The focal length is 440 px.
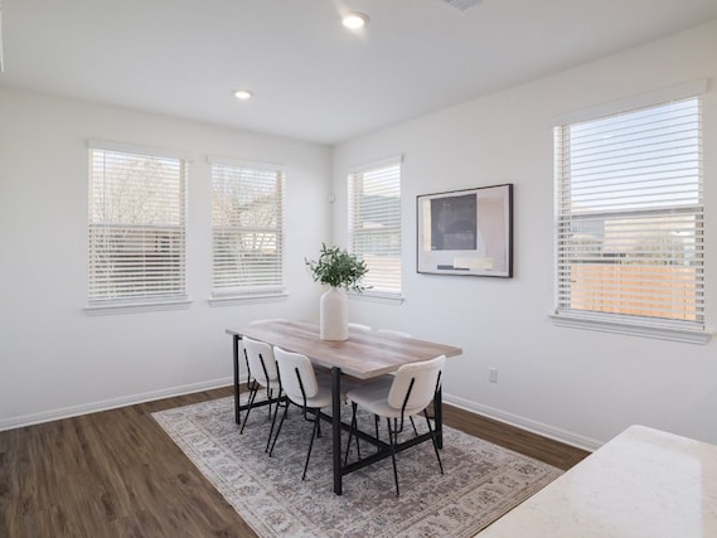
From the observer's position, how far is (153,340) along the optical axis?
14.1ft

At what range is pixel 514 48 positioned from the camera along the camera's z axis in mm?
2982

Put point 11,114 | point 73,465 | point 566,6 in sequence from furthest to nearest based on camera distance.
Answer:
point 11,114 → point 73,465 → point 566,6

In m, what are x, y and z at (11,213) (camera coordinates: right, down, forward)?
(-2.83, -0.45, 3.56)

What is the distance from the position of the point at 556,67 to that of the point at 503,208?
43.3 inches

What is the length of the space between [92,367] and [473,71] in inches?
161

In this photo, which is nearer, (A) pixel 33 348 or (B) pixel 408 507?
(B) pixel 408 507

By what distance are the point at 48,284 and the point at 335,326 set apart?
8.33 ft

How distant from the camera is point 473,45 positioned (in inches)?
116

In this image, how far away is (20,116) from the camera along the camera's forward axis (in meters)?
3.59

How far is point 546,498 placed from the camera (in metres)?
0.87

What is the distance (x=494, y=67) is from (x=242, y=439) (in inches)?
133

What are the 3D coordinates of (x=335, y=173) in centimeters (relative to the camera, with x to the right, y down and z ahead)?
(-29, -121, 562)

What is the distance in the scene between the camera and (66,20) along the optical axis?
8.49ft

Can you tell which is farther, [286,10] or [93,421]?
[93,421]

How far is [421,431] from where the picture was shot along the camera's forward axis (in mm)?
3533

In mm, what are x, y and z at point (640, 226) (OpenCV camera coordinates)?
(1895, -288, 3025)

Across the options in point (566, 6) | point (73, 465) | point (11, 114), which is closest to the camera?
point (566, 6)

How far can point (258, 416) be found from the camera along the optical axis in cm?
388

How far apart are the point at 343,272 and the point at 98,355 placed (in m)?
2.49

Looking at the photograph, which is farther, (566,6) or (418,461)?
(418,461)

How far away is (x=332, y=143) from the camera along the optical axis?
5.49 m

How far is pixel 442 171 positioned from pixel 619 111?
1543 millimetres
